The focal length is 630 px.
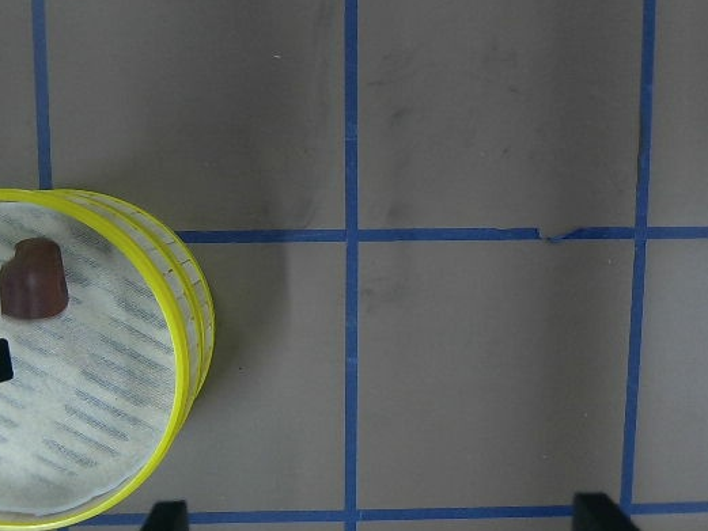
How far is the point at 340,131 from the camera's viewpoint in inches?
19.65

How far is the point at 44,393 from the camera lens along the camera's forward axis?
1.378 feet

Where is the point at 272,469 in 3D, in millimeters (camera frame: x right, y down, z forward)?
(-68, 171, 523)

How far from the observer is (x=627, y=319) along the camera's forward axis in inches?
20.79

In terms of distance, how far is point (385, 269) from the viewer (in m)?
0.512

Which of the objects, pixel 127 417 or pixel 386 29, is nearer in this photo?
pixel 127 417

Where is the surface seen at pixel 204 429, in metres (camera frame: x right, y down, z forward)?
(-0.124, 0.136, 0.517)

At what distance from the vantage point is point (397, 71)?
49.7 cm

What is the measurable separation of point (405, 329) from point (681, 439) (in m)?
0.254

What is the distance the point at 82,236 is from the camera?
0.411 metres

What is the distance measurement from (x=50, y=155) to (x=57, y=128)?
0.86 inches

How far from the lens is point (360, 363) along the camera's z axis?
518 mm

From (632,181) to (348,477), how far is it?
0.335 meters

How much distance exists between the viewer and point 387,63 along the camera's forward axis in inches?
19.54

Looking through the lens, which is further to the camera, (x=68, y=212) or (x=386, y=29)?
(x=386, y=29)

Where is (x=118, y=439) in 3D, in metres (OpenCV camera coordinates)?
(-0.161, 0.119, 0.425)

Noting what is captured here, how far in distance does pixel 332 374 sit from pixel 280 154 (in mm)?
183

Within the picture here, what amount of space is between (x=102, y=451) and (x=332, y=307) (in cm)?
20.1

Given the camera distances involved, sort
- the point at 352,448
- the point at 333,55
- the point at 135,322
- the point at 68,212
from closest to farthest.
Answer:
the point at 68,212
the point at 135,322
the point at 333,55
the point at 352,448

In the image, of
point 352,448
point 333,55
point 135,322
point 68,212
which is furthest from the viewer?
point 352,448

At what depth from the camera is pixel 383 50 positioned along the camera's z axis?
495 millimetres

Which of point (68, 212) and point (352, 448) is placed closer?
point (68, 212)

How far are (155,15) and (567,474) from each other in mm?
500
